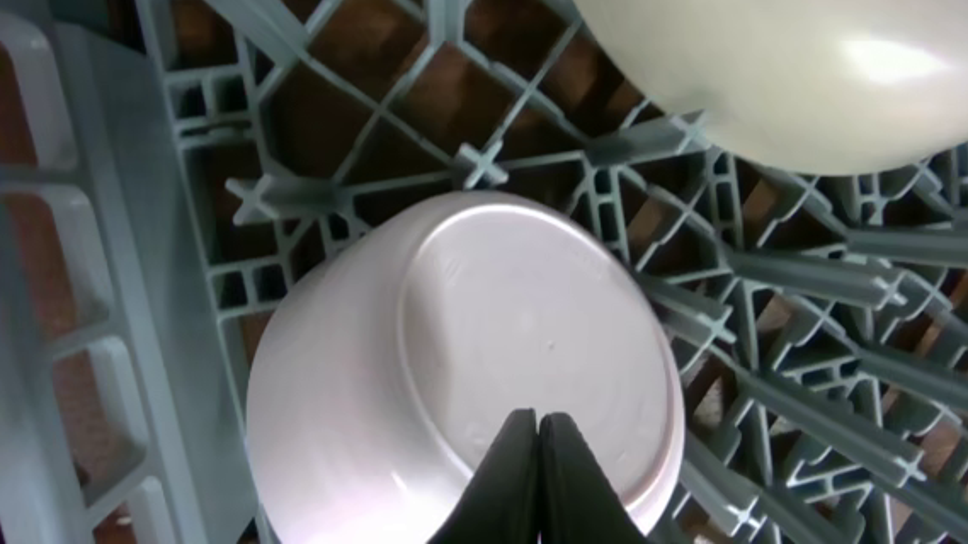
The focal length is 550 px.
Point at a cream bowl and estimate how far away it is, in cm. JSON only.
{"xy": [815, 34], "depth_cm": 13.9}
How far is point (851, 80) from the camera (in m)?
0.146
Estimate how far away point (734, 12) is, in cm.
14.2
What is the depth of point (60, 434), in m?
0.124
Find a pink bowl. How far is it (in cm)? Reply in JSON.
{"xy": [460, 359], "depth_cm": 11.8}
